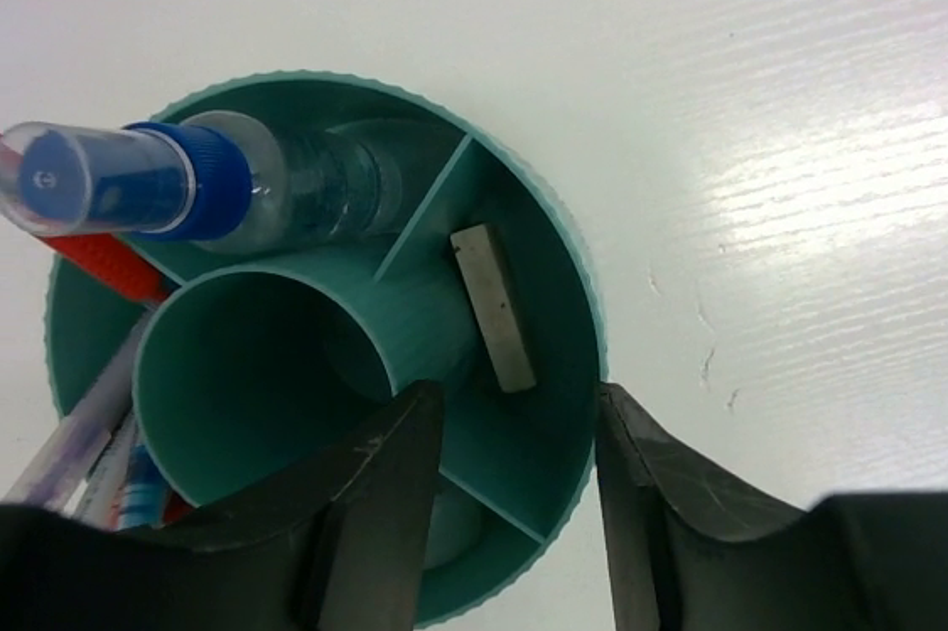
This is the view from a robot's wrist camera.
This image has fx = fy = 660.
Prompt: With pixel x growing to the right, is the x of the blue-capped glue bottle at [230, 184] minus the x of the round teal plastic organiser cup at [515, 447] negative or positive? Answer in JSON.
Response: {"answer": "negative"}

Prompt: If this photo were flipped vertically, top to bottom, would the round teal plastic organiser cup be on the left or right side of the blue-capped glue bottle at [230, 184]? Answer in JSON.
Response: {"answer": "right"}

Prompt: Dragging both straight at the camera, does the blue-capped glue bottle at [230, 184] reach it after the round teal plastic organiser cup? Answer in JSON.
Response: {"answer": "no"}

